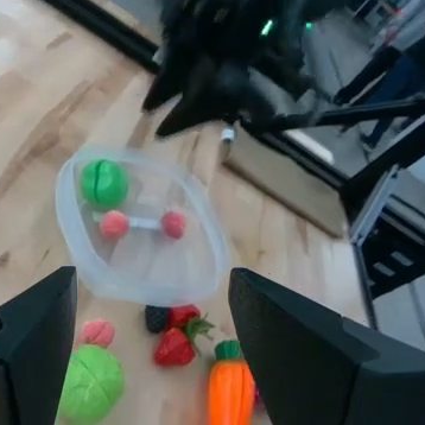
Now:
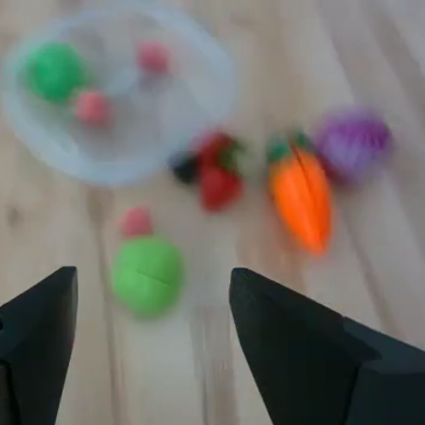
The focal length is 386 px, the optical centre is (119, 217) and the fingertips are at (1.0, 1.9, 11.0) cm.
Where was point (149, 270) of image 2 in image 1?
[98, 375]
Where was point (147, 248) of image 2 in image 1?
[106, 359]
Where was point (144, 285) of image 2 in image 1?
[87, 388]
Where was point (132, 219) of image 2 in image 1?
[99, 329]
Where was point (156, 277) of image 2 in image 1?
[101, 384]
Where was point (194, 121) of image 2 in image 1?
[176, 287]
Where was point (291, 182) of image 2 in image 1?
[229, 380]
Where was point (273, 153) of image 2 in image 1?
[223, 350]
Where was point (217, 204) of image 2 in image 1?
[164, 361]
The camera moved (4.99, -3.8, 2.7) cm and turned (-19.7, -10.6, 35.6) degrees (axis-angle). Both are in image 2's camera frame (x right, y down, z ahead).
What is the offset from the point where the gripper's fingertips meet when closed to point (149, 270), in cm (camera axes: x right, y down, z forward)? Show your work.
Same point in image 1: (98, 375)
Lens distortion: small
Corrected for the turn = (98, 375) rotated by (19.7, 10.6, -35.6) degrees = (218, 206)
Parallax in x = 218 - 149 = 69 px
Pixels from centre = 218 - 119 = 99 px
Depth = (focal length * move right - pixels from centre * move ahead) / parallax = (386 * 4.99 - 99 * 2.7) / 69 = (1926.14 - 267.3) / 69 = 1658.84 / 69 = 24.0 cm
Right of the camera = (x - centre x) * depth / focal length = (149 - 119) * 24.0 / 386 = 1.9 cm
Down from the camera = (y - centre y) * depth / focal length = (270 - 217) * 24.0 / 386 = 3.3 cm
Offset = (right, down, depth) - fingertips = (1.9, 3.3, 24.0) - (1.0, 1.9, 11.0) = (0.9, 1.4, 13.0) cm
Between the fingers? no
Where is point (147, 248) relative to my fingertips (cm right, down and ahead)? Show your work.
Same point in image 1: (106, 359)
Lens distortion: small
Corrected for the turn = (106, 359) rotated by (19.7, 10.6, -35.6) degrees = (216, 190)
Parallax in x = 216 - 147 = 69 px
Pixels from centre = 216 - 119 = 97 px
Depth = (focal length * move right - pixels from centre * move ahead) / parallax = (386 * 4.99 - 97 * 2.7) / 69 = (1926.14 - 261.9) / 69 = 1664.24 / 69 = 24.1 cm
Right of the camera = (x - centre x) * depth / focal length = (147 - 119) * 24.1 / 386 = 1.7 cm
Down from the camera = (y - centre y) * depth / focal length = (248 - 217) * 24.1 / 386 = 1.9 cm
Offset = (right, down, depth) - fingertips = (1.7, 1.9, 24.1) - (1.0, 1.9, 11.0) = (0.7, 0.0, 13.1) cm
Between the fingers? no
